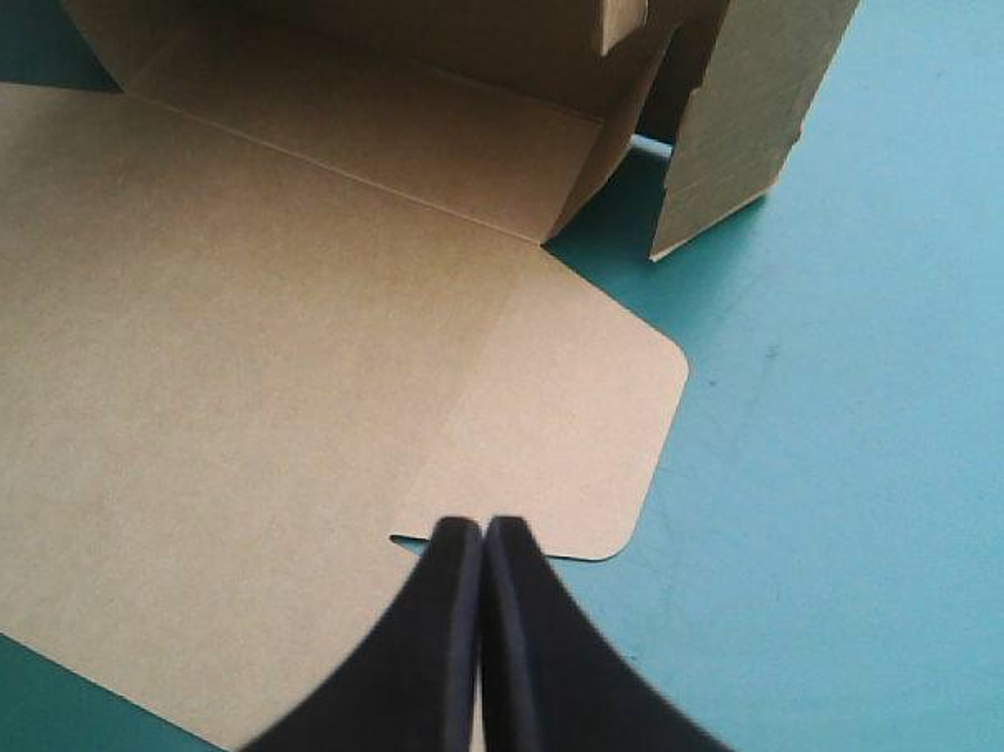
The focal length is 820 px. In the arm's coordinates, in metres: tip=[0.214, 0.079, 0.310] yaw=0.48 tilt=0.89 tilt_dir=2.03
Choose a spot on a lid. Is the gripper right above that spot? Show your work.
Lid: pixel (242, 332)
Spot straight below the gripper: (451, 742)
Offset right in the picture ≈ -0.111 m
Offset up in the picture ≈ 0.187 m
Picture right, in the arm's axes = (cos(yaw), sin(yaw)) = (cos(0.48), sin(0.48)) = (0.887, 0.462)
Picture up, in the arm's axes = (-sin(yaw), cos(yaw)) = (-0.462, 0.887)
Move = offset right * picture right + offset up * picture up = -0.111 * (0.887, 0.462) + 0.187 * (-0.462, 0.887) = (-0.185, 0.115) m
Target = tip + move = (0.214, 0.079) + (-0.185, 0.115) = (0.029, 0.194) m
Distance to move = sqrt((-0.185)^2 + 0.115^2) = 0.218 m
Lined up (within 0.02 m)? 0.218 >= 0.02, so no
